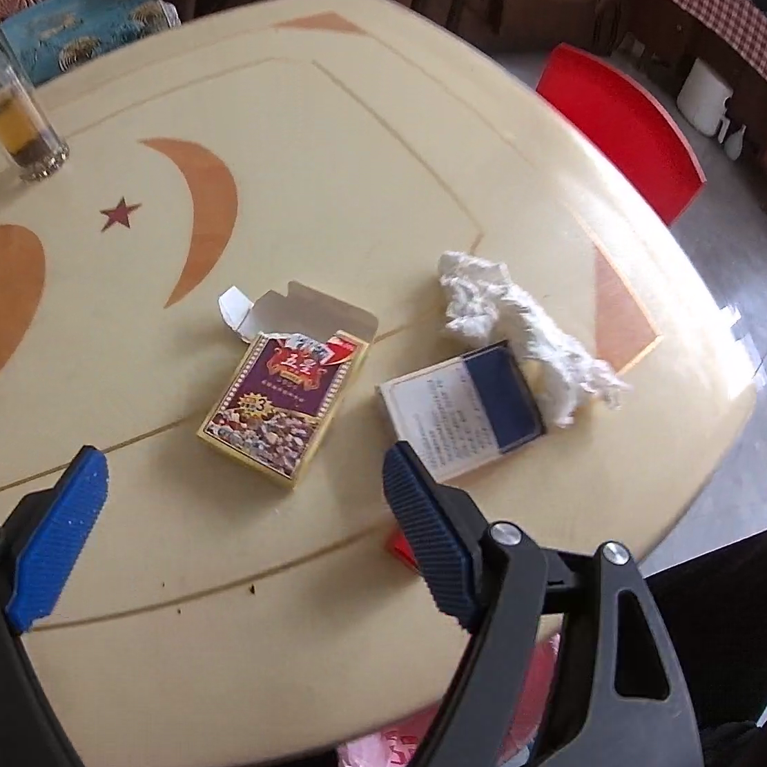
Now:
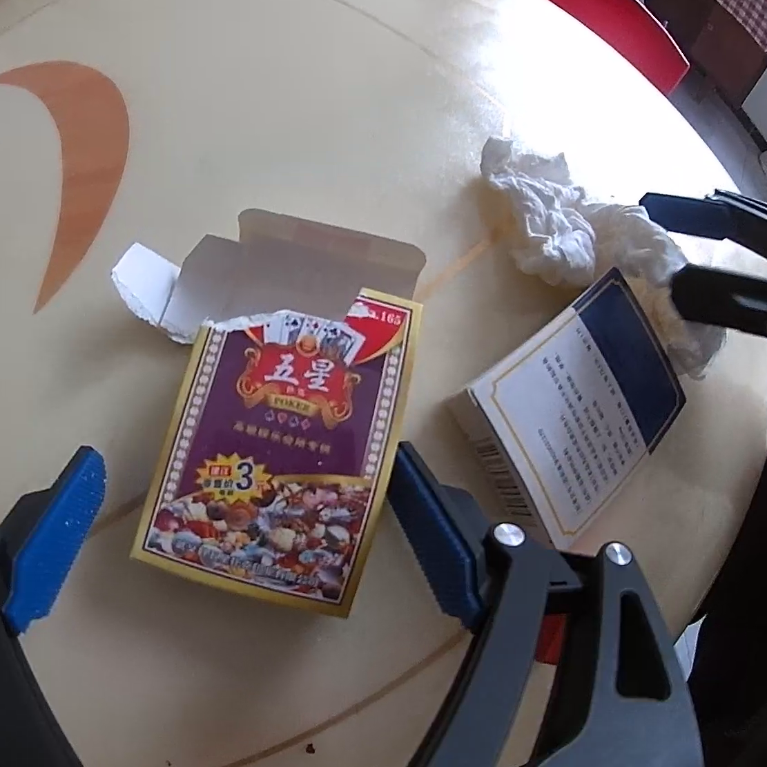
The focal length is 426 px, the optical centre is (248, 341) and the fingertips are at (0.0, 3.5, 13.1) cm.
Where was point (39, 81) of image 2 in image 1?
[180, 156]
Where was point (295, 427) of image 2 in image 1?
[289, 387]
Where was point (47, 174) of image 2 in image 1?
[182, 229]
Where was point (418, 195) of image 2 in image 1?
[393, 283]
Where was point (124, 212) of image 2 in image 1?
[225, 265]
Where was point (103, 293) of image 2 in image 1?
[205, 308]
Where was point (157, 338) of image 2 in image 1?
[233, 337]
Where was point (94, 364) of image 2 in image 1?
[192, 346]
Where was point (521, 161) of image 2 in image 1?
[468, 267]
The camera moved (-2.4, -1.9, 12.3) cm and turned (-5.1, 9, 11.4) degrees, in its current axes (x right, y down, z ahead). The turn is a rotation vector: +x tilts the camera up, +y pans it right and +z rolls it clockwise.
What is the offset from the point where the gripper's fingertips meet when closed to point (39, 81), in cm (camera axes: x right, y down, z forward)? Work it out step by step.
In image 1: (180, 156)
Lens distortion: too large to triangulate
Depth by eye ≈ 19.6 cm
Right of the camera ≈ -12.4 cm
Down from the camera ≈ -15.4 cm
From the fingertips = (right, down, depth) - fingertips = (-12.4, -15.4, 19.6) - (0.0, 3.5, 13.1) = (-12.4, -18.9, 6.5) cm
Between the fingers? no
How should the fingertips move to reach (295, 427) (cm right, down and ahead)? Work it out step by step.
In image 1: (289, 387)
Lens distortion: small
Without the rotation = (289, 387) rotated by (5.1, -9, -11.4) degrees = (227, 347)
Parallax in y = 347 - 427 = -80 px
Pixels from centre = 347 - 341 = 6 px
Depth = (focal length · move down - pixels from centre · move ahead) / parallax = (426 · (-1.9) - 6 · 12.3) / (-80) = (-809.4 - 73.8) / (-80) = -883.2 / (-80) = 11.0 cm
Right of the camera = (x - centre x) · depth / focal length = (295 - 248) · 11.0 / 426 = 1.2 cm
Down from the camera = (y - centre y) · depth / focal length = (427 - 341) · 11.0 / 426 = 2.2 cm
From the fingertips = (right, down, depth) - fingertips = (1.2, 2.2, 11.0) - (0.0, 3.5, 13.1) = (1.2, -1.3, -2.1) cm
Between the fingers? maybe
